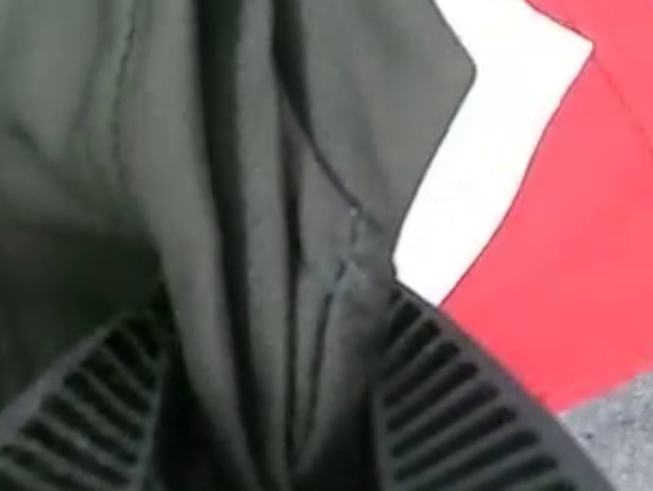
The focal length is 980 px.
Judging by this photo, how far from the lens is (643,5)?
0.242 m

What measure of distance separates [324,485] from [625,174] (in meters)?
0.153

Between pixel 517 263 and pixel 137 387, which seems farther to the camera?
pixel 517 263

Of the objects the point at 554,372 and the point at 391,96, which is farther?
the point at 554,372

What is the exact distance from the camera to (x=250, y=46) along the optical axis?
11.9 centimetres

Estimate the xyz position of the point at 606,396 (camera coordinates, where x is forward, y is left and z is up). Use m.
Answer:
(0.278, -0.077, -0.041)

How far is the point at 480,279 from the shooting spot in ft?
0.830

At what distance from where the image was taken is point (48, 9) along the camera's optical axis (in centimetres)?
12.8

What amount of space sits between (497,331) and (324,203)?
141mm

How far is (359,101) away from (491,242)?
132 millimetres

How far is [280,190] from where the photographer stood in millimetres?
119

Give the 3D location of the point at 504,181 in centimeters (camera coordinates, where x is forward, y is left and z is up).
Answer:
(25.1, -4.5, 1.6)

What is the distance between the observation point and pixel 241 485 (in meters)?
0.120

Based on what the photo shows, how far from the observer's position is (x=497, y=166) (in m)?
0.251

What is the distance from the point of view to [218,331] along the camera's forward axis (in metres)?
0.114

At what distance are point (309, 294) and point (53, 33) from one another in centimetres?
4.9

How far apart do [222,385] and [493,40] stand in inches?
6.36

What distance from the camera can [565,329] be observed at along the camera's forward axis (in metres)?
0.252

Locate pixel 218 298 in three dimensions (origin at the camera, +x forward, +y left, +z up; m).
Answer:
(0.115, 0.013, -0.006)

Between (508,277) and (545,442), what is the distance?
0.158 m
